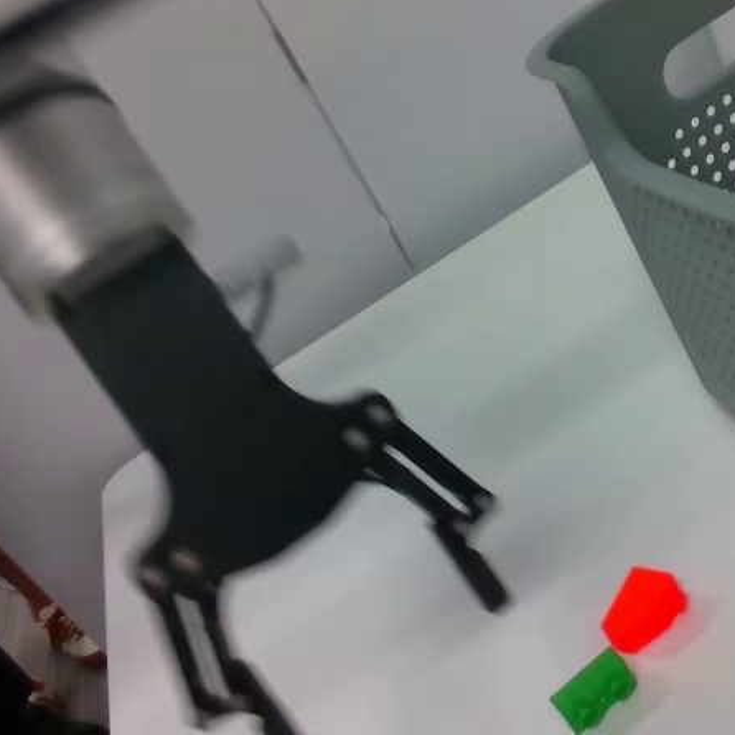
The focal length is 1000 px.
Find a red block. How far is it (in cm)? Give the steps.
Pixel: (645, 605)
Opposite edges: (613, 647), (672, 573)
Apparent size = √((672 − 613)² + (647 − 573)²) = 95 px
Actual size ≈ 3.7 cm
Distance from the camera = focal length × actual size ÷ apparent size = 1000 × 3.7 ÷ 95 = 38.9 cm
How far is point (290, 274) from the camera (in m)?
0.80
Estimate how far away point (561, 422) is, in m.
0.55
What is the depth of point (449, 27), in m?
0.78
